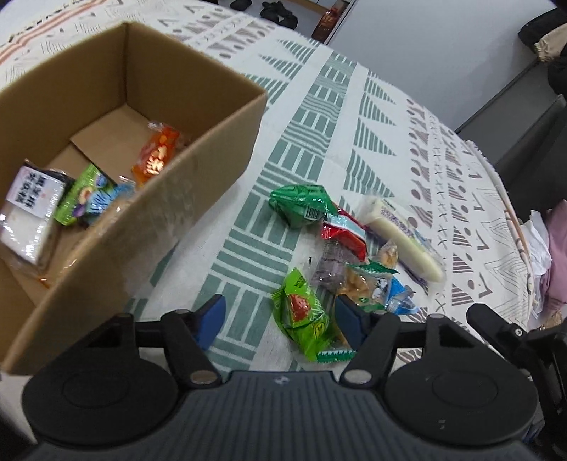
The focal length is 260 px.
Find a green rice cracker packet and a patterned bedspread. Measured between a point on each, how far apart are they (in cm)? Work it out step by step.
Green rice cracker packet: pixel (300, 204), depth ≈ 19.0 cm
Patterned bedspread: pixel (337, 127), depth ≈ 30.9 cm
Difference in the image plane ≈ 12.8 cm
Depth difference = 30.9 − 19.0 = 11.9 cm
Straight-line distance = √(difference in the image plane² + depth difference²) = √(12.8² + 11.9²) = 17.5 cm
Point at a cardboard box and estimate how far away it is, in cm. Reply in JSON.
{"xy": [85, 106], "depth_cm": 15.7}
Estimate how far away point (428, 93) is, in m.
1.134
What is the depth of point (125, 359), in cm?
5.9
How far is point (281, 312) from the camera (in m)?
0.180
